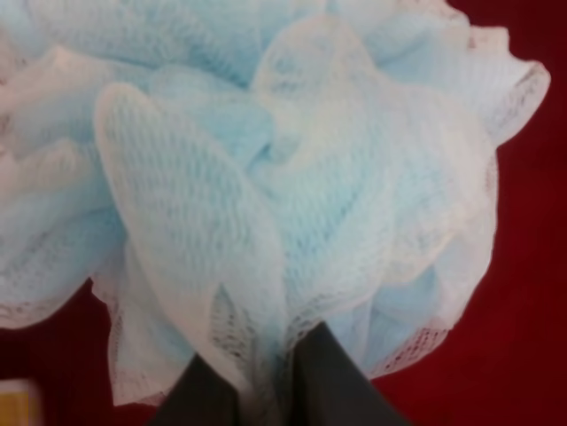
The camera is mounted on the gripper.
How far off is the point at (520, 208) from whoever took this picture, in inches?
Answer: I'd say 10.3 in.
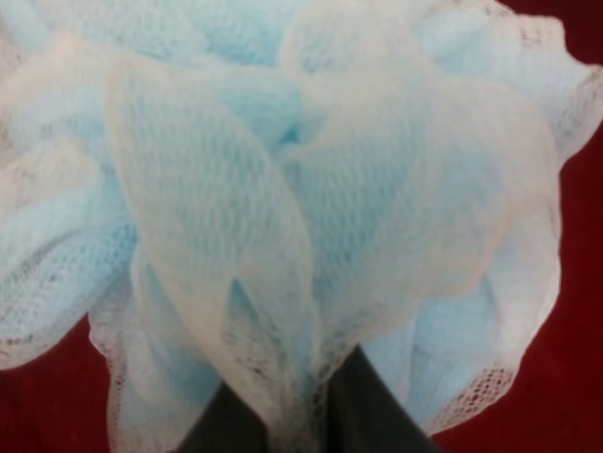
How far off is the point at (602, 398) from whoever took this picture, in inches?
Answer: I'd say 11.2 in.
